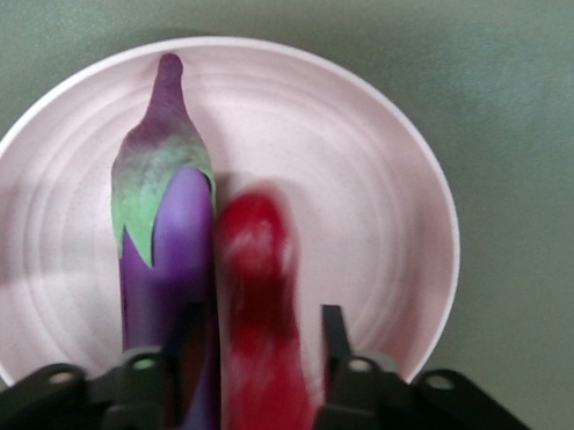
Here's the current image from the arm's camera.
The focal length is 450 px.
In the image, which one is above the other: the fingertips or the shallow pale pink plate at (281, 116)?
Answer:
The shallow pale pink plate at (281, 116)
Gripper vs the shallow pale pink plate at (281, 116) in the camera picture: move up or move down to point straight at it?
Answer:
Up
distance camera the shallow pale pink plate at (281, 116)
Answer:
About 7.2 in
